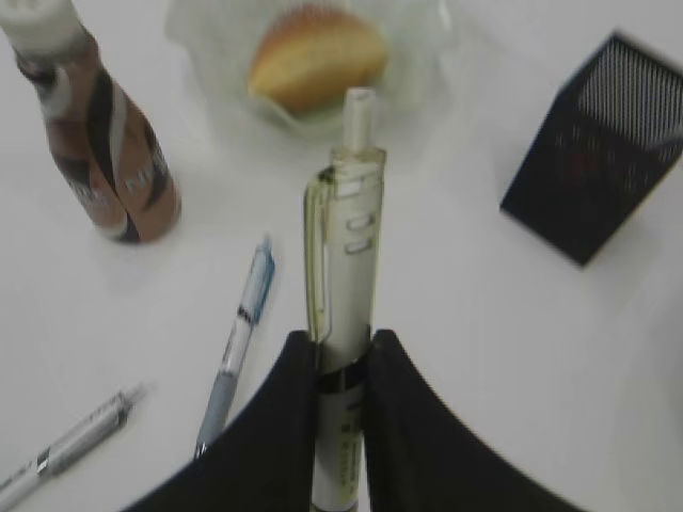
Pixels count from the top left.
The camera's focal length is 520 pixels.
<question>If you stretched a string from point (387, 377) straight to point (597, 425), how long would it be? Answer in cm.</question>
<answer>Roughly 28.0 centimeters.</answer>
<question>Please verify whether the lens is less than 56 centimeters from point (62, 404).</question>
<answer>Yes.</answer>
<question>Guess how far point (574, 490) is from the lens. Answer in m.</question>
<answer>I'd estimate 0.297 meters.</answer>
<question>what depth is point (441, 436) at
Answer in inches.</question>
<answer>About 3.0 inches from the camera.</answer>
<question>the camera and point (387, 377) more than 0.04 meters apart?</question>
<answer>Yes.</answer>
